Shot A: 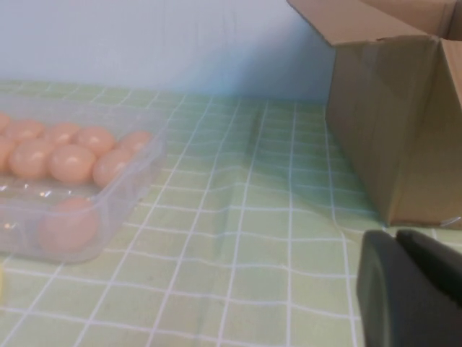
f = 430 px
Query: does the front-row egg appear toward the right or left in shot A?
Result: left
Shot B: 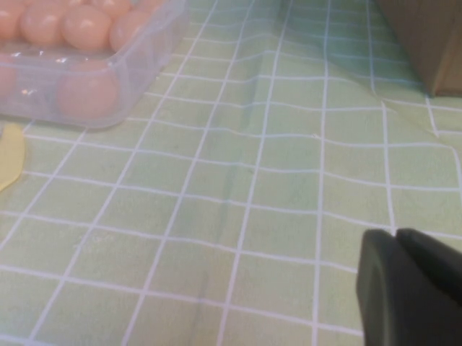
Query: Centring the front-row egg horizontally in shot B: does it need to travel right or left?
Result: right
